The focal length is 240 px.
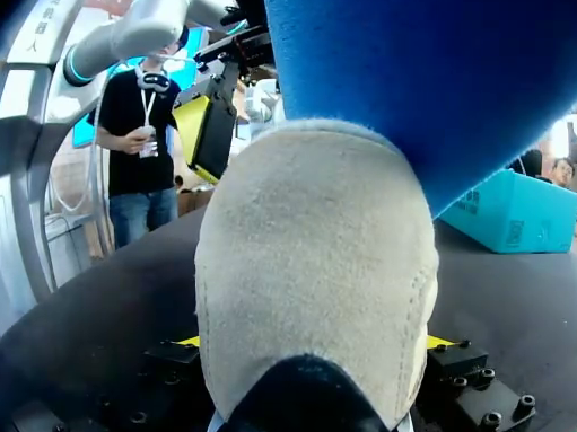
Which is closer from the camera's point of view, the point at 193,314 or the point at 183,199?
the point at 193,314

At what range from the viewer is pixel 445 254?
291 mm

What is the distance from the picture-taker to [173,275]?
25.0 cm

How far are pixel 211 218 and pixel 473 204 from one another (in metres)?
0.470

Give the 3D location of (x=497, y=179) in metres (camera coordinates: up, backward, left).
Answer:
(0.074, -0.280, -0.343)

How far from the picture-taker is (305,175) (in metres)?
0.054

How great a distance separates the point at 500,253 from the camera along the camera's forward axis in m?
0.274

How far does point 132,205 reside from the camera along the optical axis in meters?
0.864

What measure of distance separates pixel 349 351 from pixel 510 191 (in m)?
0.400

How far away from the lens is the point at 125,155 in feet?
2.612

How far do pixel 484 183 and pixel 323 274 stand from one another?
0.439 m

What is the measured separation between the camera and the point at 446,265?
0.832ft

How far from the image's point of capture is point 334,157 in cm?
5.4

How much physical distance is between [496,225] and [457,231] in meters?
0.118

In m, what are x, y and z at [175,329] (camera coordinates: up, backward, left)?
(-0.086, -0.156, 0.092)

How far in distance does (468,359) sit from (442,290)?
177mm

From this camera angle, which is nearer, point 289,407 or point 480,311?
point 289,407

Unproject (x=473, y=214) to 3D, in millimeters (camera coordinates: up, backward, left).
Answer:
(13, -351, -347)

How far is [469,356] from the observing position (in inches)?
2.08

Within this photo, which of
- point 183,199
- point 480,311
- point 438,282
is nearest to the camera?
point 480,311

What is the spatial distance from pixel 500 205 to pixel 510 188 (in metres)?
0.036

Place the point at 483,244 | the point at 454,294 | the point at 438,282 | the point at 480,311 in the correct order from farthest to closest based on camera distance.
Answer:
the point at 483,244, the point at 438,282, the point at 454,294, the point at 480,311

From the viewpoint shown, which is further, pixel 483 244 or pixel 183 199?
pixel 183 199
